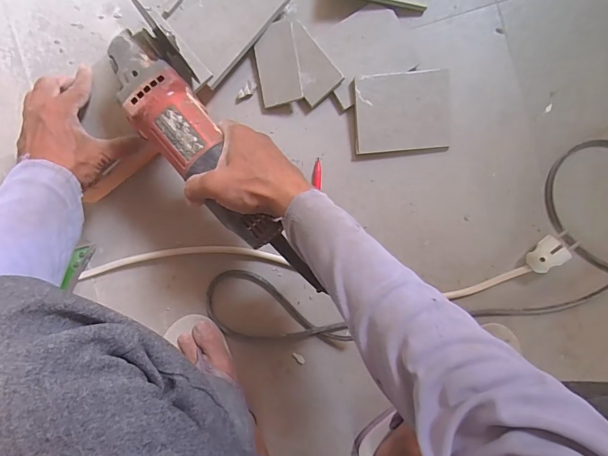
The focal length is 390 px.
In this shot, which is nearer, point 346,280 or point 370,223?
point 346,280

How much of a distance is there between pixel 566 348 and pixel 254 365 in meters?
0.399

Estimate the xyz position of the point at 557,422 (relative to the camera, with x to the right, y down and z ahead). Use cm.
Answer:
(14.0, 10.8, 21.4)

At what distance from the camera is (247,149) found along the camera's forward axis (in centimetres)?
34.7

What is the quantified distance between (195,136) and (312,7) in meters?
0.253

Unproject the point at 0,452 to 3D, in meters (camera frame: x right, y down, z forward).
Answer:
(-0.106, 0.078, 0.132)

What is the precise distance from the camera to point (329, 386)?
50.9cm

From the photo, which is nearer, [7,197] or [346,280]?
[346,280]

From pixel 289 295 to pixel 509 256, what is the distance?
0.285 meters

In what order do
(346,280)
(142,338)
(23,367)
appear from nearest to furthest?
(23,367) → (142,338) → (346,280)

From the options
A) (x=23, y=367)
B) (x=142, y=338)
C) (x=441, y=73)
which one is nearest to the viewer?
(x=23, y=367)

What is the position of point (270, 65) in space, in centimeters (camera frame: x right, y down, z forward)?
(-4.1, -19.8, 47.4)

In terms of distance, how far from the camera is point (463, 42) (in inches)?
18.74

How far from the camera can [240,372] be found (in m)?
0.507

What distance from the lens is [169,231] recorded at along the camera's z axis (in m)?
0.505

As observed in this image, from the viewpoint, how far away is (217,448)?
0.237m

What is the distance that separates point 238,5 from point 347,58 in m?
0.143

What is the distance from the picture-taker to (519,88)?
0.478 m

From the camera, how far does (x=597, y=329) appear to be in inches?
19.33

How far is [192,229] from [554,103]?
477 mm

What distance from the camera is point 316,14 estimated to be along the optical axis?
19.01 inches

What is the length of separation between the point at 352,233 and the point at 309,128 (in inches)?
9.03

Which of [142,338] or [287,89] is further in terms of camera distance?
[287,89]
